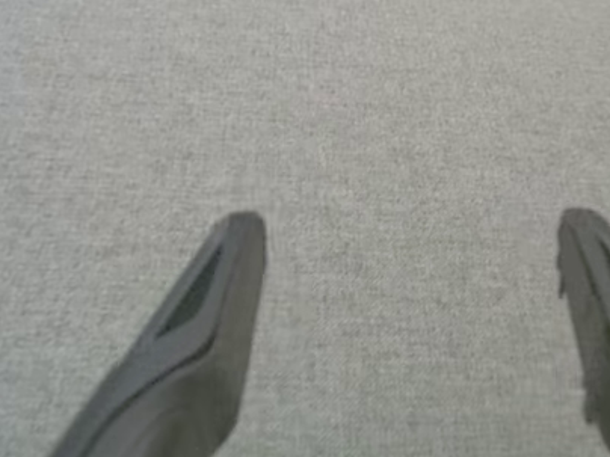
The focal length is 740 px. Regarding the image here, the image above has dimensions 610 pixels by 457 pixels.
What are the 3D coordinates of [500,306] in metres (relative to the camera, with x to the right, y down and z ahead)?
(0.051, 0.021, 0.190)

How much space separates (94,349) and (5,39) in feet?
0.405

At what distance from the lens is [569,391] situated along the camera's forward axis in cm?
17.6

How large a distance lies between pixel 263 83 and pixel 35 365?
0.114 meters

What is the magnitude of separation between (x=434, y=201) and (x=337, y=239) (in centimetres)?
3.3

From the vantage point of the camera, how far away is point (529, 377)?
17.7cm

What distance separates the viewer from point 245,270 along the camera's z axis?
0.098 metres

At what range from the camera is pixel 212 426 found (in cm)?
8.6

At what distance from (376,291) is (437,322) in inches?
0.68

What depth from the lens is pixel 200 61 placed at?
247 mm

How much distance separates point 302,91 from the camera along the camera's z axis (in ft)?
0.792

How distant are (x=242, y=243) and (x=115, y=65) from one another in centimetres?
16.0

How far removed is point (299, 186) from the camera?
0.695 ft

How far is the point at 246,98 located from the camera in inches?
9.27

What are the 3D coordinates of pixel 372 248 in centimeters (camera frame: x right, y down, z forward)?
(1.8, 0.5, 19.9)

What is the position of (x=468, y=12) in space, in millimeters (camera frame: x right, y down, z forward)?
(67, -89, 293)

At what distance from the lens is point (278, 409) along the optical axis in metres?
0.168

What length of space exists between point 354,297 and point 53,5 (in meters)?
0.156

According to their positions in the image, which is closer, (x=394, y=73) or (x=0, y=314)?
(x=0, y=314)
